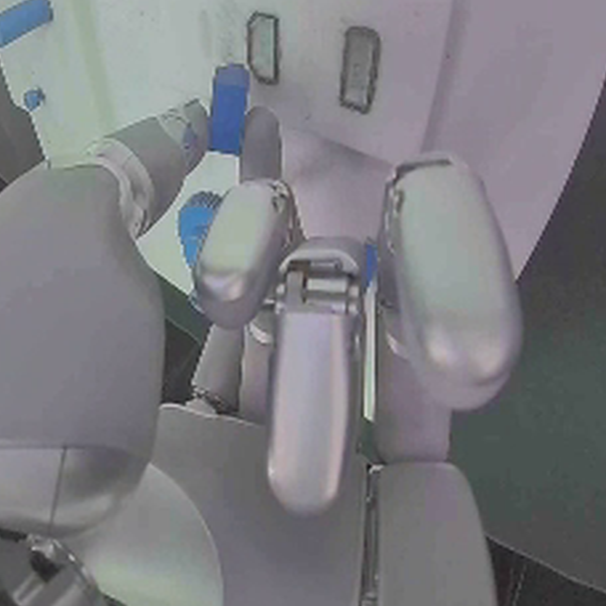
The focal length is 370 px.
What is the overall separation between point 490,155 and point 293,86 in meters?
0.075

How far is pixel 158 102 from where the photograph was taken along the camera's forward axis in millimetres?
175

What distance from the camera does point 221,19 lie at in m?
0.122

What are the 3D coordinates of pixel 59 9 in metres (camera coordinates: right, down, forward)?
(-0.134, -0.135, 0.143)

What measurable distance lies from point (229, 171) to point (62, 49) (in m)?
0.129

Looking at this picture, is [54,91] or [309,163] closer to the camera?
[309,163]

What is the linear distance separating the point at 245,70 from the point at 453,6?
75 mm

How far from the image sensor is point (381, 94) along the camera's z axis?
11.6 centimetres

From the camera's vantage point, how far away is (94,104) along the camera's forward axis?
186 mm

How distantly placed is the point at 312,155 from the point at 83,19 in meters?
0.146

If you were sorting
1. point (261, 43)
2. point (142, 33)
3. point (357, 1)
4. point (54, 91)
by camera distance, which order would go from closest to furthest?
1. point (357, 1)
2. point (261, 43)
3. point (142, 33)
4. point (54, 91)

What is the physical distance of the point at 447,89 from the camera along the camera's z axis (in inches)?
4.43

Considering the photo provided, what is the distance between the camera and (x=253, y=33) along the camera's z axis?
119 millimetres

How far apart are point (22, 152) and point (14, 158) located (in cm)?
4.7

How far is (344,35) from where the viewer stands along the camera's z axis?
10.8cm

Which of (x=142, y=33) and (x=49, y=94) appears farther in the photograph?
(x=49, y=94)

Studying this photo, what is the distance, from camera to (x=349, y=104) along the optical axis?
0.406 feet

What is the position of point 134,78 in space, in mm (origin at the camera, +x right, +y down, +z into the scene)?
(-92, -101, 169)

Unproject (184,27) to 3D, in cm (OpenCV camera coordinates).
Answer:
(-4.7, -9.7, 13.2)

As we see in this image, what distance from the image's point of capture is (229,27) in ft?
0.402

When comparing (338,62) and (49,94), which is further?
(49,94)

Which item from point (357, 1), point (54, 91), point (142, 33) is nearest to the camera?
point (357, 1)

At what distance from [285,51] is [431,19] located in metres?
0.054
